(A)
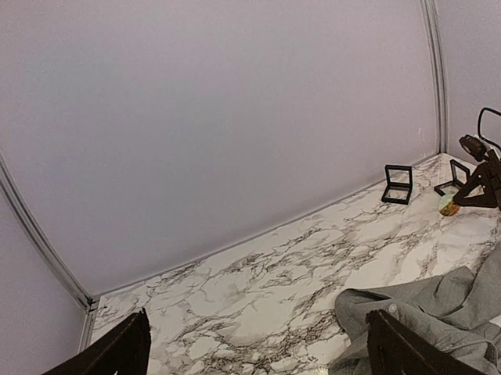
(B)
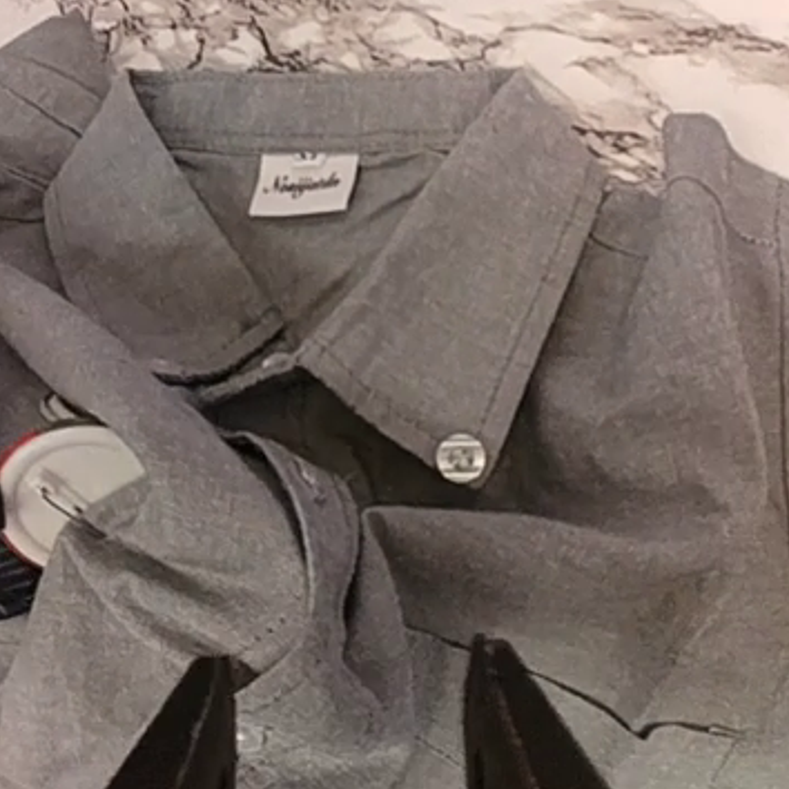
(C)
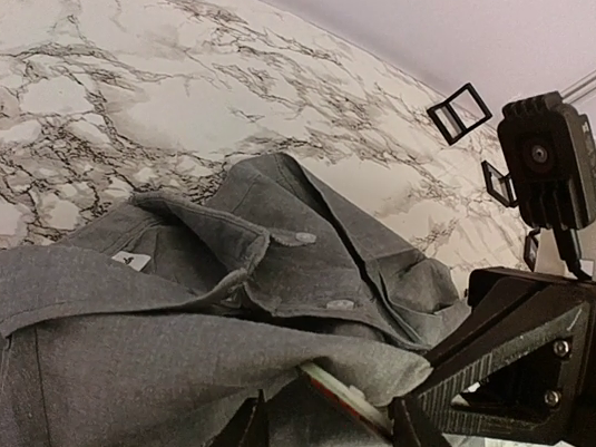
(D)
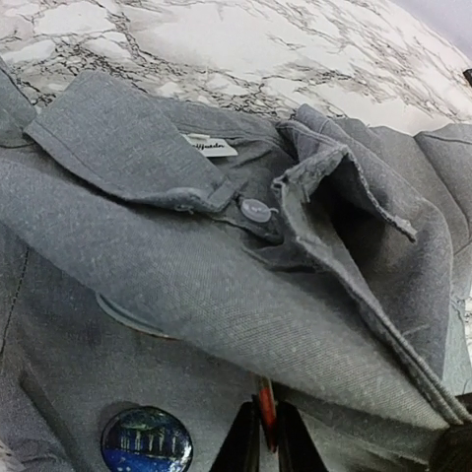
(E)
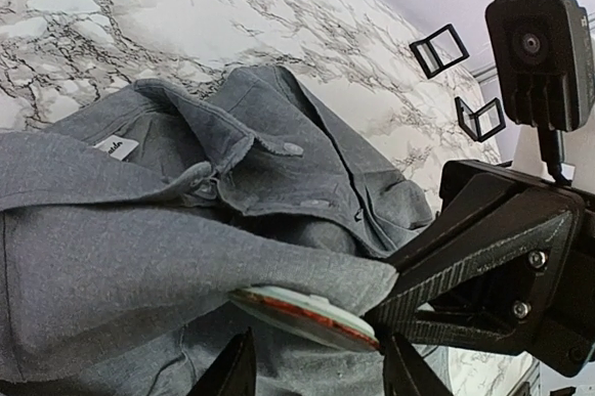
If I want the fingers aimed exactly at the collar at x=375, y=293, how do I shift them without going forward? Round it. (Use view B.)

Right by 0.01m, up by 0.01m

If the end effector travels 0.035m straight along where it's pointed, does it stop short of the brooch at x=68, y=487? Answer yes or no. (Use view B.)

Yes

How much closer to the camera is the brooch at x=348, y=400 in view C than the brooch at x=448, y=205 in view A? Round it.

0.28m

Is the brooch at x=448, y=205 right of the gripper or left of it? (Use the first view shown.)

Right

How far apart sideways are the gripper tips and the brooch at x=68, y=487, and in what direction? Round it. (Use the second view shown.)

Left by 0.06m

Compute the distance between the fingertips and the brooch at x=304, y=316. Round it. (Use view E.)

0.02m

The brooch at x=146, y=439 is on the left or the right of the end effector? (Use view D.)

Left

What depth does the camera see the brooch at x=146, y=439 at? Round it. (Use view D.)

0.13m

